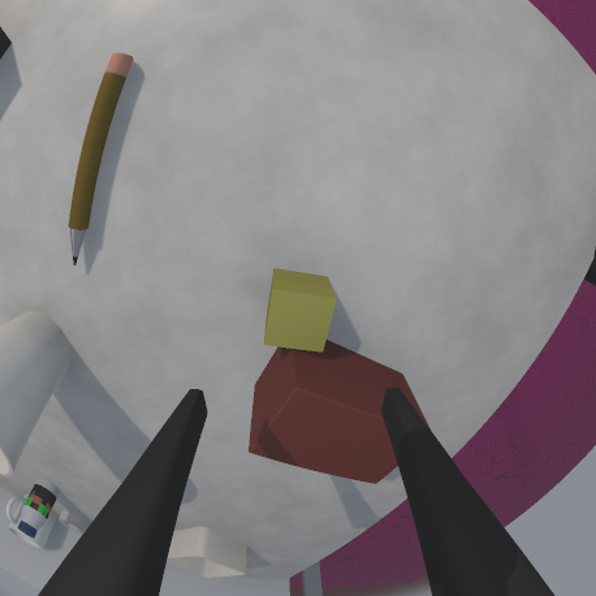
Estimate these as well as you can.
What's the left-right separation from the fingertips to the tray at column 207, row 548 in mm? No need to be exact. 116 millimeters left
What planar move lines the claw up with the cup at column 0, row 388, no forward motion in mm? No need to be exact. 179 millimeters left and 12 millimeters down
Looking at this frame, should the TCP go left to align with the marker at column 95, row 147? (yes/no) yes
